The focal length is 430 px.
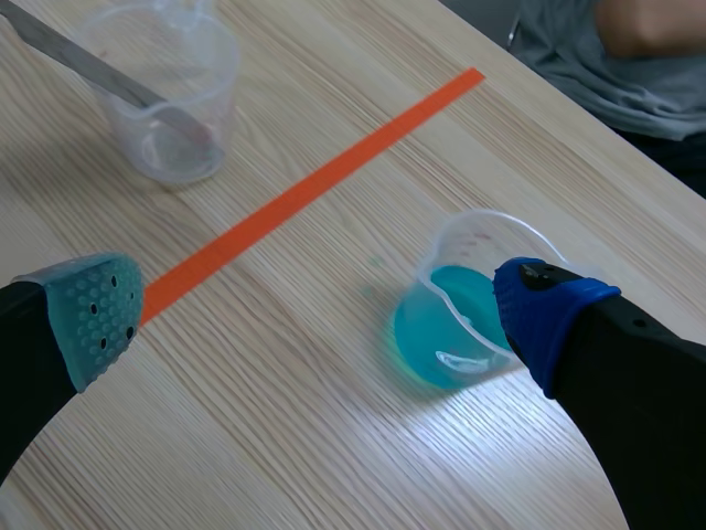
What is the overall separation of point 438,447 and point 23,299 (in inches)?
9.71

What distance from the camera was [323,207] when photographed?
0.333 meters

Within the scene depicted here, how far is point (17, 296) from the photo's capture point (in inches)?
3.00

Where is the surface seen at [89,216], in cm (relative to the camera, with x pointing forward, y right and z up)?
(28.7, -18.1, 3.1)

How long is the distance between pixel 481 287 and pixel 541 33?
63.9cm

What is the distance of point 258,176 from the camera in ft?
1.094

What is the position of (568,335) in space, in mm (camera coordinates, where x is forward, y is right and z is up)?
(88, 43, -15)

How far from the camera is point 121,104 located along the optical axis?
237 mm

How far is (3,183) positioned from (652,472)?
0.368 metres

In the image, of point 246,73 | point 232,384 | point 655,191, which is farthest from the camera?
point 655,191

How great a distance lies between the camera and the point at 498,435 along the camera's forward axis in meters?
0.280

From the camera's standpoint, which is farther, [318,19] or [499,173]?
[318,19]

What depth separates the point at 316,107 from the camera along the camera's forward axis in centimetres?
38.1

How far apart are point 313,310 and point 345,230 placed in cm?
7.0

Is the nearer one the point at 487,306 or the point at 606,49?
the point at 487,306

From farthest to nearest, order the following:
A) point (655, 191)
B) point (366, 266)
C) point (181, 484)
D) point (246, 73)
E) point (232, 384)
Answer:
1. point (655, 191)
2. point (246, 73)
3. point (366, 266)
4. point (232, 384)
5. point (181, 484)

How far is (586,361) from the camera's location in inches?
3.30

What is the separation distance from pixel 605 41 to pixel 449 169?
0.418 m

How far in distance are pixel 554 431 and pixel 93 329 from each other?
0.958ft

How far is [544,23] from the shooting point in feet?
2.356

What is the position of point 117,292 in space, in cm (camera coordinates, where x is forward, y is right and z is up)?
(9.8, -5.5, -0.7)

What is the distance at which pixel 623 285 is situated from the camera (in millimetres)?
365

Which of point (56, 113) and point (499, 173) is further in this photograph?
point (499, 173)
